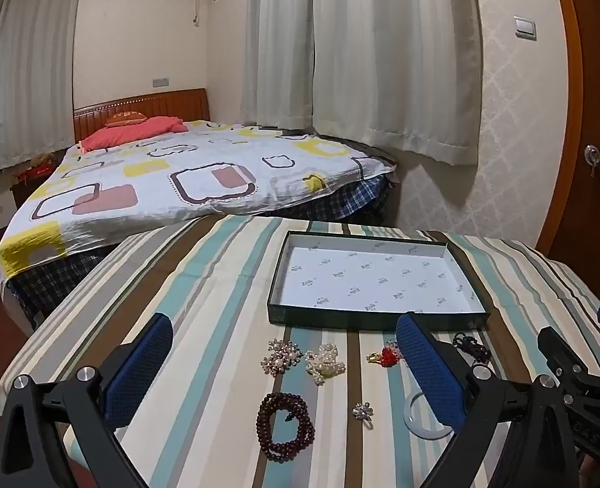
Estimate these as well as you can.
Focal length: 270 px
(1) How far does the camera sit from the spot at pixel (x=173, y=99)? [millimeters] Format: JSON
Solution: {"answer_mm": 2198}
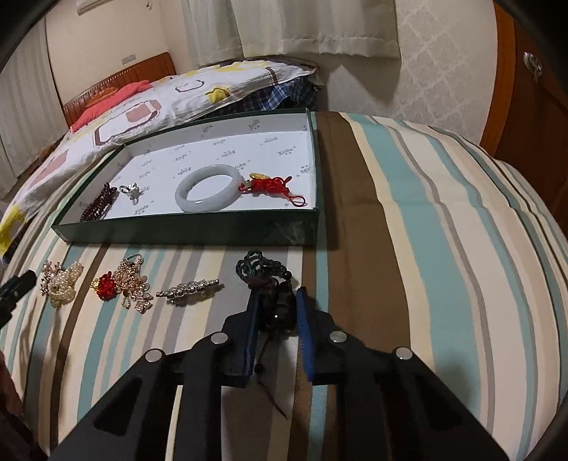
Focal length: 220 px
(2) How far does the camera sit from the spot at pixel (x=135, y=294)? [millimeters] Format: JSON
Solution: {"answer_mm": 140}
